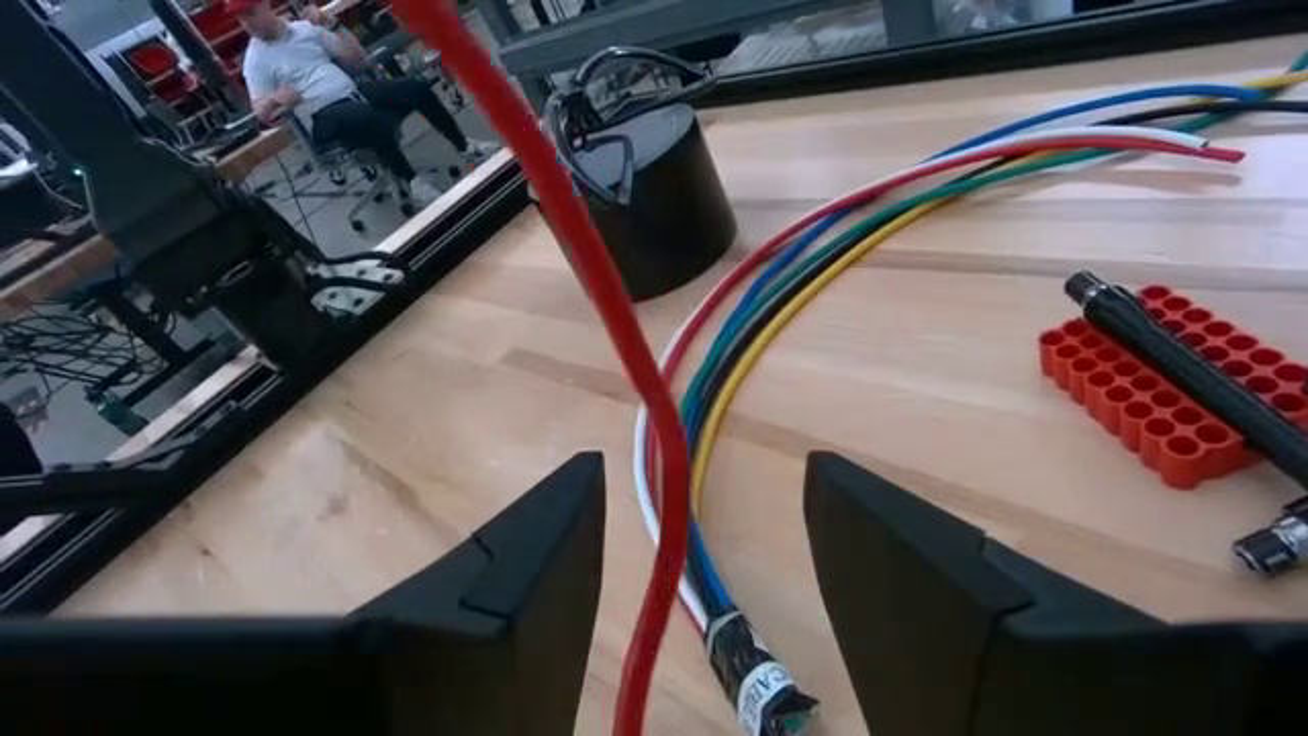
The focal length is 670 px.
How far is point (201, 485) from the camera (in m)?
0.449
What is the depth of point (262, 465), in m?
0.435
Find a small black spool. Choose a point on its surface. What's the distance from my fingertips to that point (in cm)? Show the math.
Where the fingertips would meet: pixel (716, 477), depth ≈ 10.9 cm
Small black spool: pixel (634, 150), depth ≈ 35.3 cm
Forward = object depth - fingertip depth = 35.3 - 10.9 = 24.4 cm
Right of the fingertips ≈ -2.0 cm
Down from the fingertips ≈ -13.2 cm
Total distance = √(forward² + right² + down²) = √(24.4² + (-2.0)² + (-13.2)²) = 27.8 cm
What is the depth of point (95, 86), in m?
0.388
